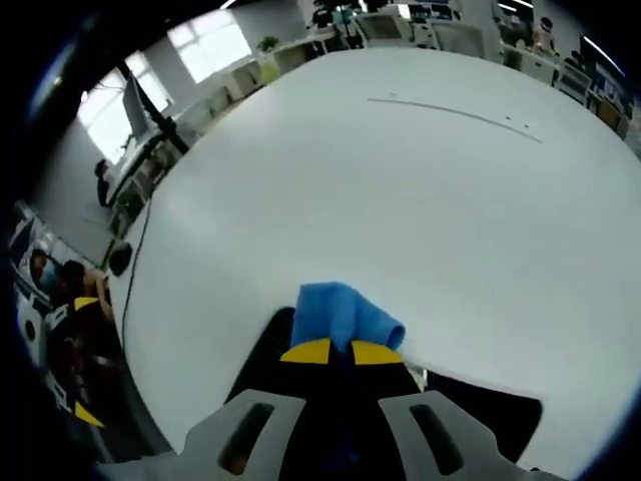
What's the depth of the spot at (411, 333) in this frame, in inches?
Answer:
About 4.9 inches.
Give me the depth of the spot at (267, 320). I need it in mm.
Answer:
Its depth is about 155 millimetres.
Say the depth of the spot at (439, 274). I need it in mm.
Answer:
138 millimetres.
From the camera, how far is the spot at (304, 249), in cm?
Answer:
Close to 17.9 centimetres.
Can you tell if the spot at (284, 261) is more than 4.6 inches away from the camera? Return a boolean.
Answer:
true
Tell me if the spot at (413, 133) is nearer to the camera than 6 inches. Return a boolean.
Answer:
false
